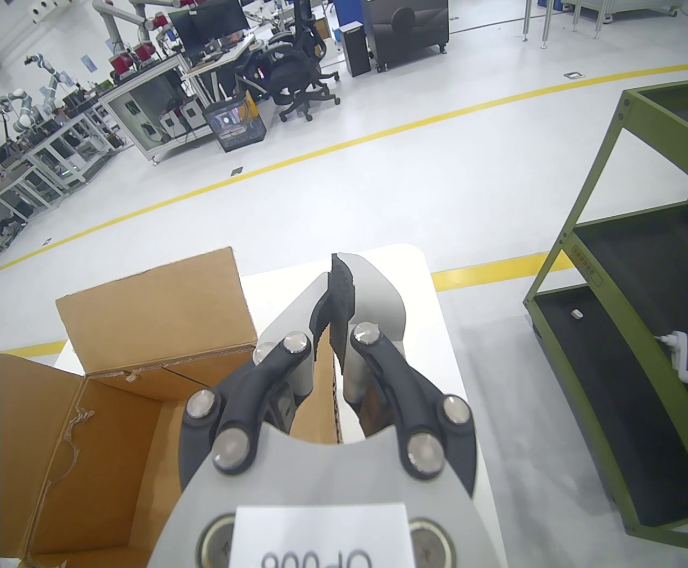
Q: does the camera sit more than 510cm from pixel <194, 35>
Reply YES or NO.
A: NO
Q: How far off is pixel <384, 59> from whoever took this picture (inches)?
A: 107.1in
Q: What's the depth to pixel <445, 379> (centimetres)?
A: 36.7cm
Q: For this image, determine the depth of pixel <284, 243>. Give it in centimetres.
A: 160.1cm
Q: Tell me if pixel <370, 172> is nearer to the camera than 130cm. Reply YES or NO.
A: NO
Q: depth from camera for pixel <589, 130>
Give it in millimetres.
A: 1381mm
